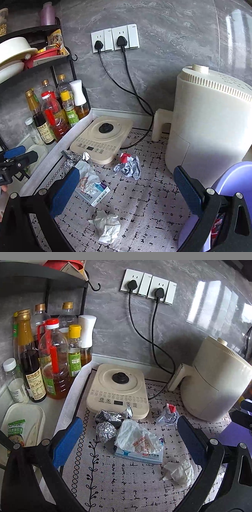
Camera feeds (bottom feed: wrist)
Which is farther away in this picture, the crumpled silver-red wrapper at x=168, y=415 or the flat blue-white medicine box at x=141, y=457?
The crumpled silver-red wrapper
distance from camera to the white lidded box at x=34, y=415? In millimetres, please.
About 226mm
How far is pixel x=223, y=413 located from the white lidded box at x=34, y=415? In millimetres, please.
About 582mm
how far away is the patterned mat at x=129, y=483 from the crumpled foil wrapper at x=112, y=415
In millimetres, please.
About 155mm
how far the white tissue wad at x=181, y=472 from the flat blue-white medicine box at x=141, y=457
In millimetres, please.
About 102mm
